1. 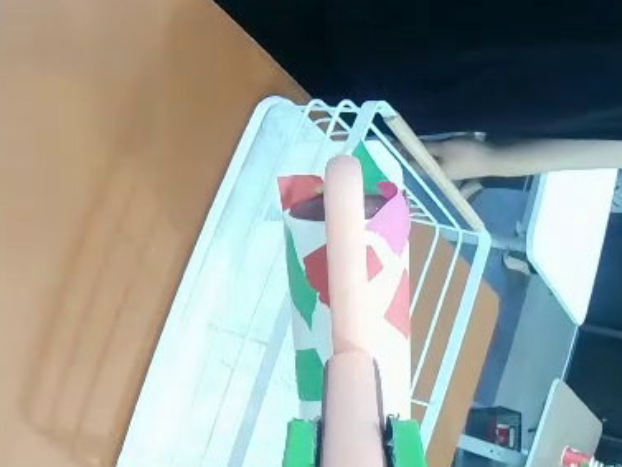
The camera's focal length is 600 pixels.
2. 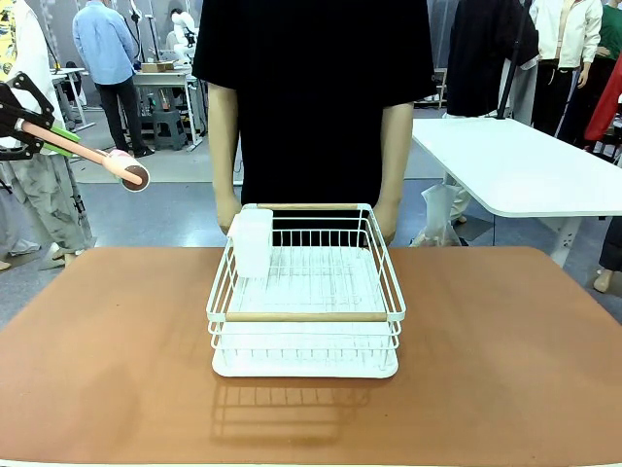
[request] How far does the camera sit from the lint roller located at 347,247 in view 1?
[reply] 20 centimeters
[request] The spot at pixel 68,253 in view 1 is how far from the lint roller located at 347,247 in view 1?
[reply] 32 centimeters
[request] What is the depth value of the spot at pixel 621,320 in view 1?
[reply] 459 centimeters
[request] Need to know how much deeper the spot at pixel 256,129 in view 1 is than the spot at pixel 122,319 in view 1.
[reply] 8 centimeters
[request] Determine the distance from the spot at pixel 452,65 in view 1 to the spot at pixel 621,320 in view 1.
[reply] 479 centimeters
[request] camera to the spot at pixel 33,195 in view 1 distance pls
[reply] 42 centimeters
